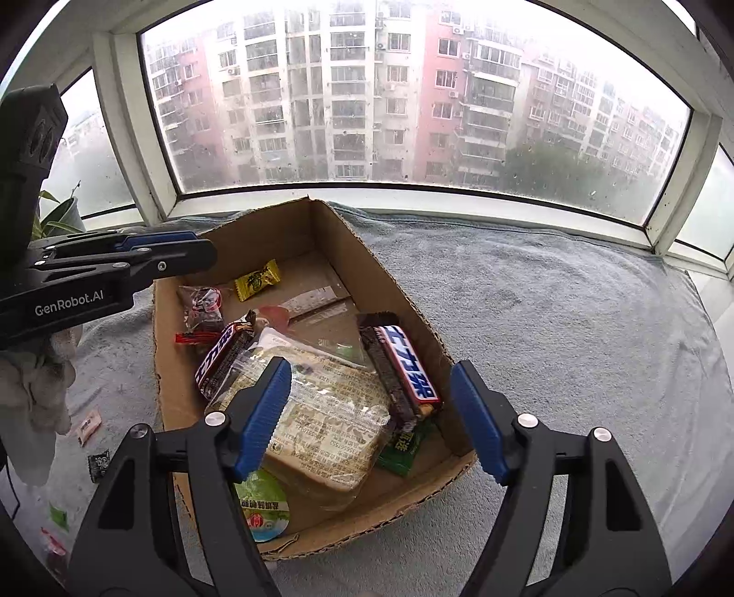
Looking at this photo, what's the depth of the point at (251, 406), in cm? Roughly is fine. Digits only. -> 8
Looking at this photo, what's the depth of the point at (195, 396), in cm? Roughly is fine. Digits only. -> 17
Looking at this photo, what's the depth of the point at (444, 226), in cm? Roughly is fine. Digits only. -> 33
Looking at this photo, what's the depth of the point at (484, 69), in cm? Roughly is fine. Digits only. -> 22
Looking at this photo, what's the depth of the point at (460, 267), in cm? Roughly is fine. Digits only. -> 28
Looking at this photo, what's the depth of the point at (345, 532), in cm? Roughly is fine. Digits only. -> 10
